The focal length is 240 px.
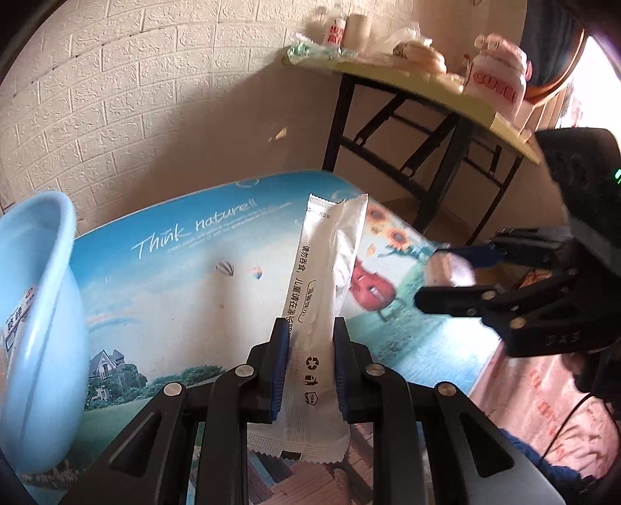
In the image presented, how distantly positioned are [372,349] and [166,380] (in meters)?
0.15

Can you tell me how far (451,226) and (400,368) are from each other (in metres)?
1.51

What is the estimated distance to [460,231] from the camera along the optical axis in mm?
1341

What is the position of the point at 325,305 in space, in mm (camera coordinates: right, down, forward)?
(8, 20, 115)

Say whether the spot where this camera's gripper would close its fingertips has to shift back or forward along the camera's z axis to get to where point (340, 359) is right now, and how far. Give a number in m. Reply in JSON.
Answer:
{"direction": "back", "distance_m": 0.043}

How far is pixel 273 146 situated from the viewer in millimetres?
705

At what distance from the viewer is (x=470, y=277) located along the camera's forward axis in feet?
0.47

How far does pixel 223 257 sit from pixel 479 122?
344 millimetres

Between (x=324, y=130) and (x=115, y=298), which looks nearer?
(x=115, y=298)

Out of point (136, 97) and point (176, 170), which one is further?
point (176, 170)

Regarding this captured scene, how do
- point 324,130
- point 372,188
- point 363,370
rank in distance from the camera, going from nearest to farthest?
point 363,370 < point 324,130 < point 372,188

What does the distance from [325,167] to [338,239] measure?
68.3 cm

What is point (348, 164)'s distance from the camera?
3.101 feet

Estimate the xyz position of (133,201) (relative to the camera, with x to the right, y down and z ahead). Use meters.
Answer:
(-0.525, -0.186, 0.550)

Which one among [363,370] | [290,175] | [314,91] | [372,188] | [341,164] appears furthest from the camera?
[372,188]

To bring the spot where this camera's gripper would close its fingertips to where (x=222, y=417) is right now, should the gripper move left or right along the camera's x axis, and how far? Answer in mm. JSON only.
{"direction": "left", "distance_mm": 25}

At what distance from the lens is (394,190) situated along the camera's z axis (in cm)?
125.8

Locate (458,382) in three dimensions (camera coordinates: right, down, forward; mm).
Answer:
(122, 97, 150)

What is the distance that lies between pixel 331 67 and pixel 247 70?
270mm

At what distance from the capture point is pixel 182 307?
0.546 feet

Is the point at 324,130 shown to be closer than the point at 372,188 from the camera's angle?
Yes

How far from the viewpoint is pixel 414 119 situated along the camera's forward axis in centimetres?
78.4

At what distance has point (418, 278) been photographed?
0.23 m

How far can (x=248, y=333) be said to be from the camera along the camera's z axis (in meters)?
0.16

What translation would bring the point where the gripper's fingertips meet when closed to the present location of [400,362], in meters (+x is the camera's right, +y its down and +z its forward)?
(0.069, 0.040, 0.030)

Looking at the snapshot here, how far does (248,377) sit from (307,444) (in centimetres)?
4.8

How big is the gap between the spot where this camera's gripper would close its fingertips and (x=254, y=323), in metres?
0.06
